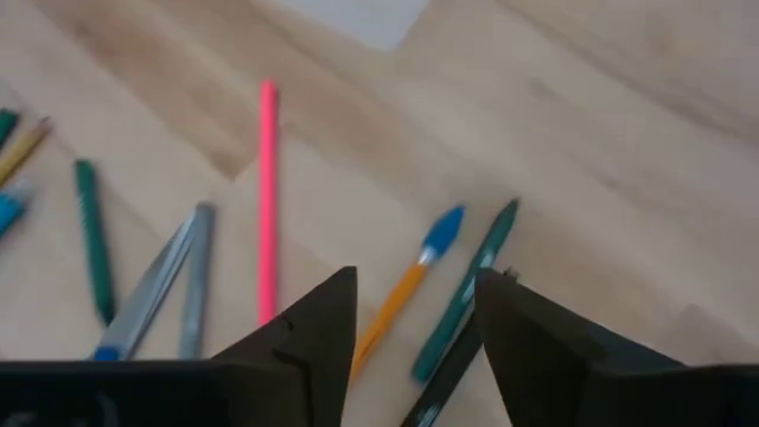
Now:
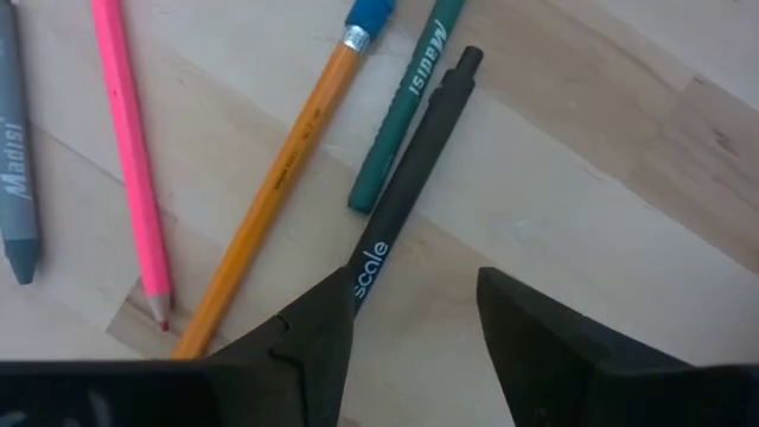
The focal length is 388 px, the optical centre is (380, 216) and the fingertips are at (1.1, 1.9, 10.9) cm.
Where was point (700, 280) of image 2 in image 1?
out of view
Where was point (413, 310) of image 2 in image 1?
out of view
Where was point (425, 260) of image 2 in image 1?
[468, 421]
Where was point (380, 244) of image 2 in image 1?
[432, 407]
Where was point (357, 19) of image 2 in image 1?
[431, 240]
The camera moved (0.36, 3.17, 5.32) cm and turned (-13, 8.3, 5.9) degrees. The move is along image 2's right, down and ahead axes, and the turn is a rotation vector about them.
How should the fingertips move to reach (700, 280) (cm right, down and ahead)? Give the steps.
Match in image 1: out of view, so can't triangulate
Depth by eye: about 12.3 cm
Right of the camera: about 10.3 cm
Down from the camera: about 2.1 cm
From the fingertips = (right, down, depth) - fingertips = (10.3, 2.1, 12.3) - (1.1, 1.9, 10.9) = (9.2, 0.2, 1.4) cm
If I closed now, would that point be between the fingertips? no
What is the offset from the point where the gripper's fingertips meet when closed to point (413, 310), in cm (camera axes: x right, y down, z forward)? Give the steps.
Match in image 1: out of view, so can't triangulate
Depth by eye: about 12.3 cm
Right of the camera = (x - centre x) * depth / focal length = (413 - 380) * 12.3 / 388 = 1.0 cm
Down from the camera = (y - centre y) * depth / focal length = (310 - 216) * 12.3 / 388 = 3.0 cm
From the fingertips = (right, down, depth) - fingertips = (1.0, 3.0, 12.3) - (1.1, 1.9, 10.9) = (-0.1, 1.1, 1.4) cm
If I closed now, would that point be between the fingertips? maybe
